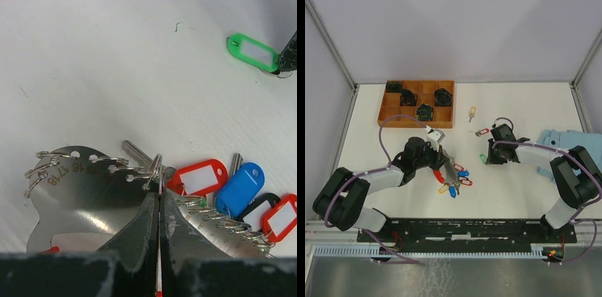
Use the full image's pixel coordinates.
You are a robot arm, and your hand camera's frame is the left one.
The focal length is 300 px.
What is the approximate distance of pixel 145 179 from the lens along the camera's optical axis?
5.97 inches

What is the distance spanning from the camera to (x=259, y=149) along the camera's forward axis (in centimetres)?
22.6

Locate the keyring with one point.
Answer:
(80, 187)

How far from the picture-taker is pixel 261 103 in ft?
0.77

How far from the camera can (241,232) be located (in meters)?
0.17

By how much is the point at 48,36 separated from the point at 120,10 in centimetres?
5.6

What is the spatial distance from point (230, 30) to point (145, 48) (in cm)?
7.6

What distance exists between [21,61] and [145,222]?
0.15 meters

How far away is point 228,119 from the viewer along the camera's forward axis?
0.736 feet

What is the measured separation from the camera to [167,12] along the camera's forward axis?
0.752 ft

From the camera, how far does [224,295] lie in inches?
1.16

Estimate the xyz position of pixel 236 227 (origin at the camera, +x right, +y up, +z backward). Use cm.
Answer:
(5.4, -4.8, -17.6)

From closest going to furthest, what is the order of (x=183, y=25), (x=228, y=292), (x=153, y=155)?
1. (x=228, y=292)
2. (x=153, y=155)
3. (x=183, y=25)

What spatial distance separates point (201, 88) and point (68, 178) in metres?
0.12

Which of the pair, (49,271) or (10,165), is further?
(10,165)

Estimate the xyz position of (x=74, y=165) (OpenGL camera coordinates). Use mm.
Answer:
(-38, -9, -153)

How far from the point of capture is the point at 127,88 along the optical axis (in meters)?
0.21

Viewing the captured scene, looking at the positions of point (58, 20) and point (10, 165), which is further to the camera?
point (58, 20)
